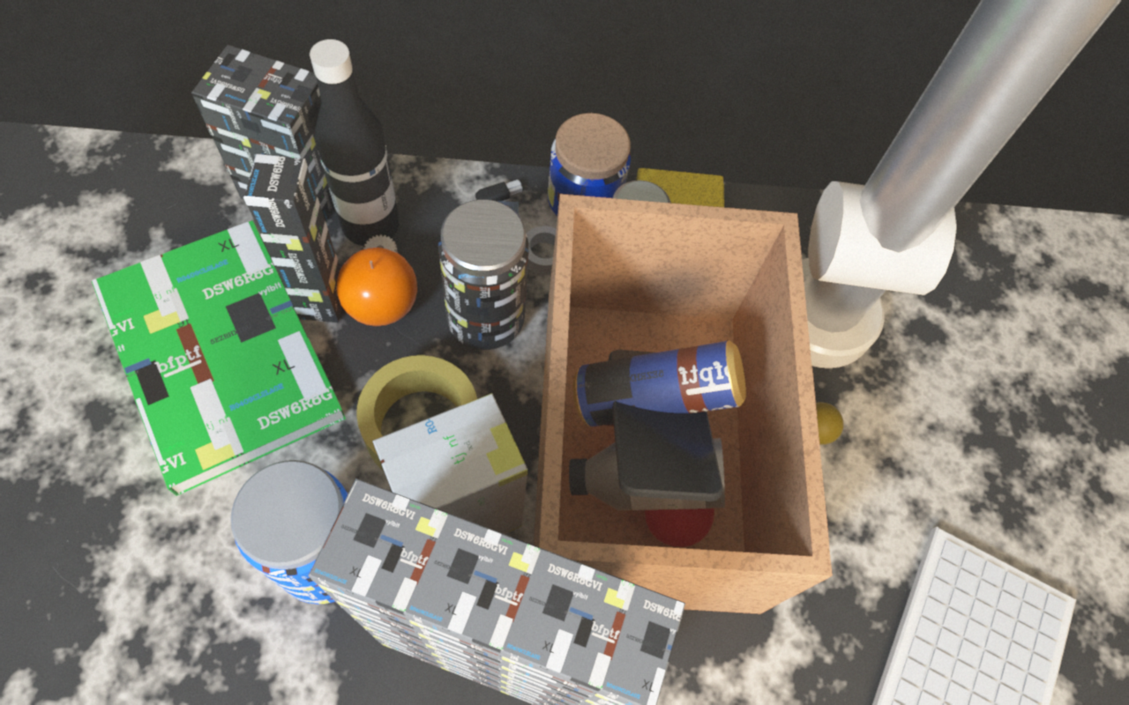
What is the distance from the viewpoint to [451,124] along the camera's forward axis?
1845 millimetres

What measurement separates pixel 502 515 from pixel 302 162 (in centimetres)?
32.2

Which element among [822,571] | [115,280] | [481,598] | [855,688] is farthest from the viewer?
[115,280]

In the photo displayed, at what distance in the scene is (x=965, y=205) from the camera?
92.4cm

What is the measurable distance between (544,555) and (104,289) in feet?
1.88

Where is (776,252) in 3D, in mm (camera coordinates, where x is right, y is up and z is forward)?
(181, 85, 699)

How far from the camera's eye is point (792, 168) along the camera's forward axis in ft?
6.10

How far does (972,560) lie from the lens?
727mm

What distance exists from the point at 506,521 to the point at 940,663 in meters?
0.38

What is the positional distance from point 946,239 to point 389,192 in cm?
50.2

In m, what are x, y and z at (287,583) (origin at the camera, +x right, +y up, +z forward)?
(-0.203, -0.170, 0.601)

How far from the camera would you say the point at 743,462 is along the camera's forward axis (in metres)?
0.75

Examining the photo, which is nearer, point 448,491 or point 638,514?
point 448,491

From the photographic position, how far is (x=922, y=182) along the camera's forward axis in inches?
23.65

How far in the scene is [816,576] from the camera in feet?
1.84

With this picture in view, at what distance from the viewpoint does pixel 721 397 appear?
63.8 cm

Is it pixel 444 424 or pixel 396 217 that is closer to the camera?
pixel 444 424

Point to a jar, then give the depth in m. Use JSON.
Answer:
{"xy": [484, 273], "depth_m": 0.674}
